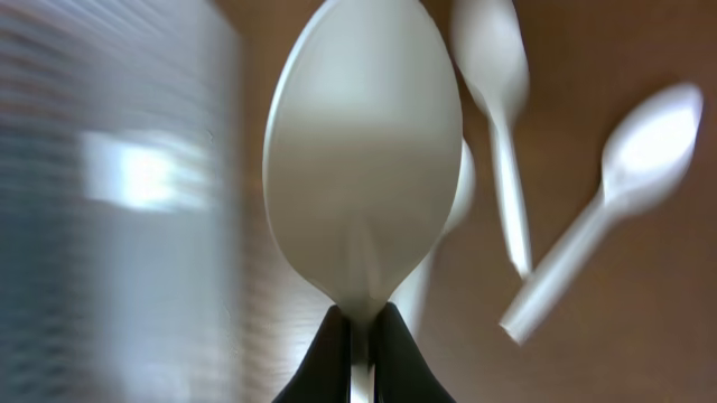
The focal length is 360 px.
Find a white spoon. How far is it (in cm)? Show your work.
Pixel: (651, 144)
Edge pixels: (553, 306), (692, 84)
Apparent span = sqrt((692 - 553)^2 + (306 - 84)^2) = 262 px
Physical span ≈ 16.4 cm
Distance = focal length * physical span / apparent span = 360 * 16.4 / 262 = 22.5 cm
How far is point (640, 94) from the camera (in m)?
0.228
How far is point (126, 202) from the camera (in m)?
0.262
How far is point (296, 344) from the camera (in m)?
0.255
